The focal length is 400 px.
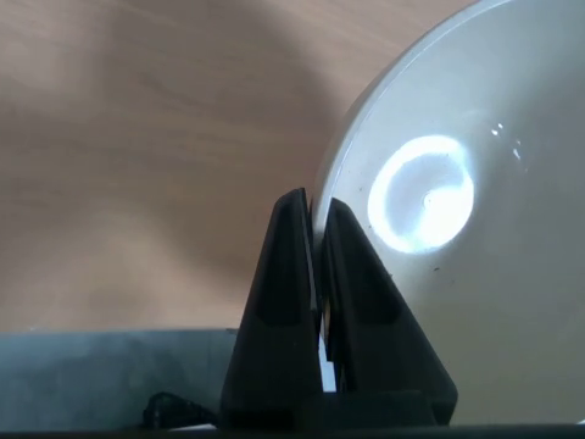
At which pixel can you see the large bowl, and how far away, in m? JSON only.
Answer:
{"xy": [503, 209], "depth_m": 0.173}

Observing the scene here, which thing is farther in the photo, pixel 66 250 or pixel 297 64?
pixel 297 64

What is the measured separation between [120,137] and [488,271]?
0.169 meters

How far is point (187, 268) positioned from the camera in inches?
6.65

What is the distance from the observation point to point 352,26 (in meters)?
0.275

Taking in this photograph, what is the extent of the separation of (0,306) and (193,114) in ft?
0.371

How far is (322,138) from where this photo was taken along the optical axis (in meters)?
0.231

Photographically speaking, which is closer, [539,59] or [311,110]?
[539,59]

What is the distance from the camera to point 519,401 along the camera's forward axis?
145 mm

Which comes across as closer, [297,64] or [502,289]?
[502,289]

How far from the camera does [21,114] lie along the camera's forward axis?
0.151m

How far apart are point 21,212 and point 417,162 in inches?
6.00

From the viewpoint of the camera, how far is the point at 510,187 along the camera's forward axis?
0.560 ft

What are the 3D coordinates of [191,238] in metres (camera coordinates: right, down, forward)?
(-0.044, 0.008, 0.174)

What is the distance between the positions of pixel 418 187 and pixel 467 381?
0.078 m

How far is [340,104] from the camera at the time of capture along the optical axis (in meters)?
0.247

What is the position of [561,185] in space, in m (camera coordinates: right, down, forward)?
(0.110, -0.014, 0.164)

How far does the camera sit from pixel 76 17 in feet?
0.568
